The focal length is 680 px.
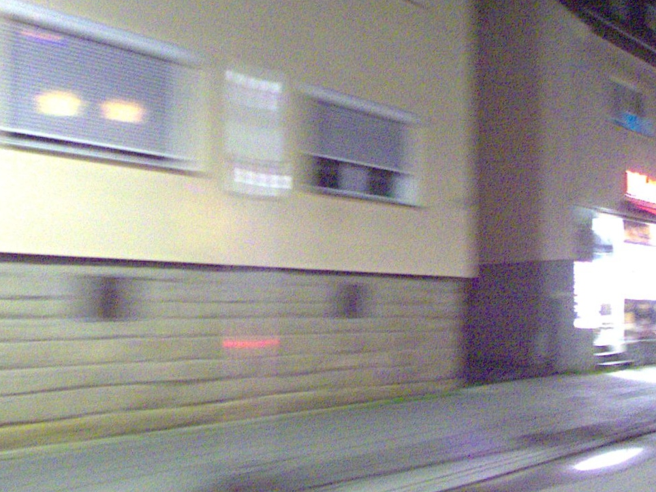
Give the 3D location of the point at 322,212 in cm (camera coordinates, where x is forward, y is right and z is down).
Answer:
(890, -7, -42)

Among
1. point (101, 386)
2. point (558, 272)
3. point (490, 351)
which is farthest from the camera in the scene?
point (490, 351)

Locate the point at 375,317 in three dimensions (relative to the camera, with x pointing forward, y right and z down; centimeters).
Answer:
(948, 65, 97)

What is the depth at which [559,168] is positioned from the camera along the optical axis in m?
13.9

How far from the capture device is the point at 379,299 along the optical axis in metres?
9.55

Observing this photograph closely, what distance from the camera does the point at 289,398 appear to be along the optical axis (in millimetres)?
8339

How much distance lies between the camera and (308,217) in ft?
28.6

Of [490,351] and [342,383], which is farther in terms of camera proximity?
[490,351]

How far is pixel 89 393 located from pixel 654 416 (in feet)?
21.8

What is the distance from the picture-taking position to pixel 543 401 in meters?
9.27

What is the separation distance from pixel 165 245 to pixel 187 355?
1197mm

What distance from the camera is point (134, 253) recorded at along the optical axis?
23.2 feet

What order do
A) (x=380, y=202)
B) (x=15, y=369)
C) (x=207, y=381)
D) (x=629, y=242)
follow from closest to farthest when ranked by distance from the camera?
1. (x=15, y=369)
2. (x=207, y=381)
3. (x=380, y=202)
4. (x=629, y=242)

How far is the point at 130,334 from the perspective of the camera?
700cm

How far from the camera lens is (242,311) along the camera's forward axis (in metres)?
8.00

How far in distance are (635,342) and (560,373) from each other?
11.3 feet

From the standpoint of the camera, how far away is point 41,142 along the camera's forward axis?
6.66 m

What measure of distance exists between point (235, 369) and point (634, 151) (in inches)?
445

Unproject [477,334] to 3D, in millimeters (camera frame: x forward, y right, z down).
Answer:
(15102, 3323, 1916)

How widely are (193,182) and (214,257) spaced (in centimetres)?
85

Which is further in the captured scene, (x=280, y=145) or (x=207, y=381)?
(x=280, y=145)

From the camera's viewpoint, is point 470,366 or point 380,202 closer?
point 380,202

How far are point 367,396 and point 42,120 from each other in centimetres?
531
